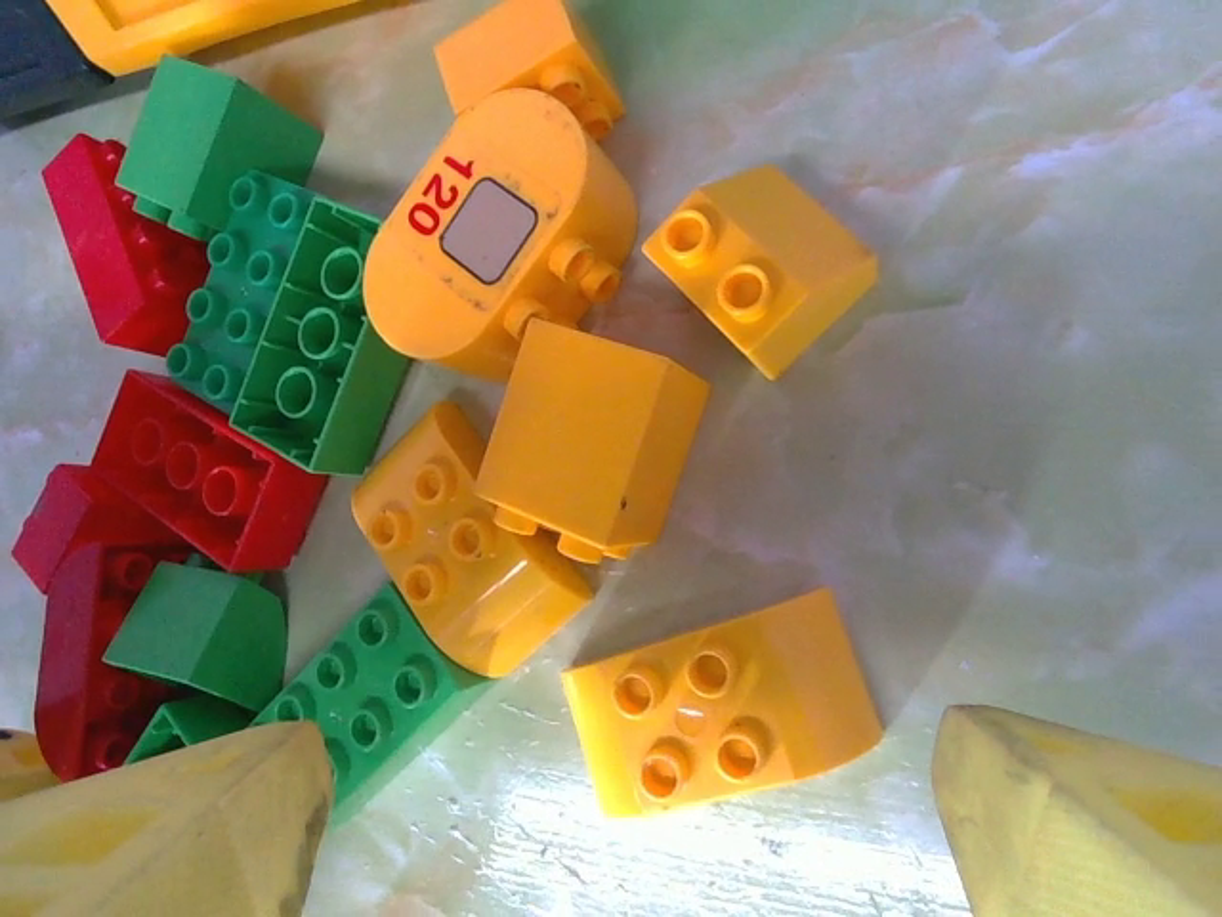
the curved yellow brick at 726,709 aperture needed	32 millimeters
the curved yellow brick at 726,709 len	60 millimeters
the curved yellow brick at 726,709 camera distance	142 millimeters
